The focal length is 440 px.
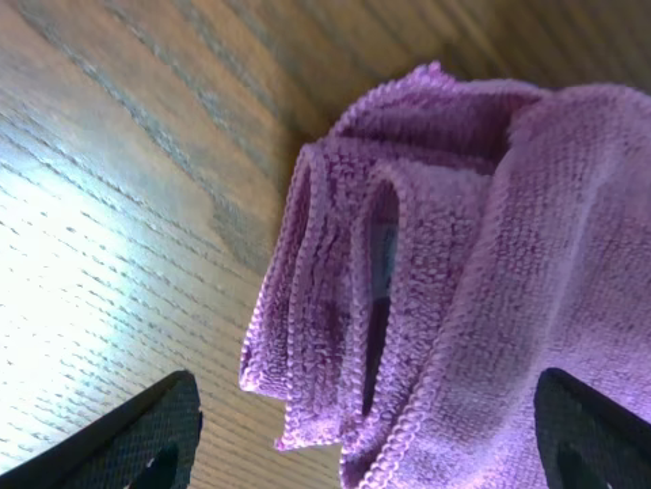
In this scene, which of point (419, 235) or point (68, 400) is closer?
point (419, 235)

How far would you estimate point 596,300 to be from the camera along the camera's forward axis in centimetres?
11.0

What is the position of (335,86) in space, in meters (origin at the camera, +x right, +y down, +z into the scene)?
(0.003, -0.041, 0.115)

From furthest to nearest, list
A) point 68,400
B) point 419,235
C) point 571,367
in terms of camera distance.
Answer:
1. point 68,400
2. point 571,367
3. point 419,235

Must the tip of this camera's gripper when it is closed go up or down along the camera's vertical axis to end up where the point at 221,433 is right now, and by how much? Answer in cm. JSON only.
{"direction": "down", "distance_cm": 2.8}

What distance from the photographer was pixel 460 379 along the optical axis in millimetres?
93

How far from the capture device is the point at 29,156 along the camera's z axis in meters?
0.111

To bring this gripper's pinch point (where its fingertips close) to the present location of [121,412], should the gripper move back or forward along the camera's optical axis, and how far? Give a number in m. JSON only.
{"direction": "back", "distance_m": 0.019}

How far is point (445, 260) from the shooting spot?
0.306 feet

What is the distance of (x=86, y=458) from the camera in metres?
0.062

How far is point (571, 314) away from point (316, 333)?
6.7cm

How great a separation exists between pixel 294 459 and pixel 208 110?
4.72 inches

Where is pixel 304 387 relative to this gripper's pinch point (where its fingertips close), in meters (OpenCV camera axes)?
(-0.013, 0.002, 0.017)

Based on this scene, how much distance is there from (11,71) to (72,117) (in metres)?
0.015

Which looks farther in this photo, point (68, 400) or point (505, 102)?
point (68, 400)

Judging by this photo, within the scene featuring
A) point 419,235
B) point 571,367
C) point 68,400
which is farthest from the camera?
point 68,400

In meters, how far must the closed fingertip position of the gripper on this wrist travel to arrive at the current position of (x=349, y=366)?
0.012

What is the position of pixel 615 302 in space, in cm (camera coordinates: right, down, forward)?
(7.7, 1.5, 11.0)

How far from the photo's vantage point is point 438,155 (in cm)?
10.8

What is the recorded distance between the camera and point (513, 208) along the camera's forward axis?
9.3 centimetres

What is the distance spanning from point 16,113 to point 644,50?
171 mm

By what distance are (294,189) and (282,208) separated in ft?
0.054

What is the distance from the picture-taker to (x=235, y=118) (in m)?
0.115

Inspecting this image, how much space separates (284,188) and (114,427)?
7.1 centimetres

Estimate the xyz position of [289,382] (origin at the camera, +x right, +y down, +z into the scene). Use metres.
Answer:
(-0.009, 0.035, 0.113)

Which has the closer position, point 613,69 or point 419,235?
point 419,235

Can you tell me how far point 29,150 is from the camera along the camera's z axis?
0.364ft
